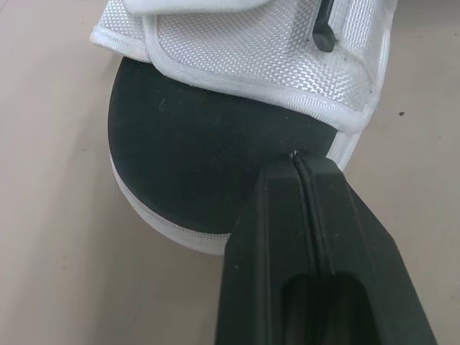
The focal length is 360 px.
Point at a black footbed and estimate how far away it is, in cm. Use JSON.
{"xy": [190, 147], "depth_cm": 10.1}
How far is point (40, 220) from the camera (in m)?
0.14
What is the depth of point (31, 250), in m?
0.13
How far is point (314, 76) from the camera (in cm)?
9.5
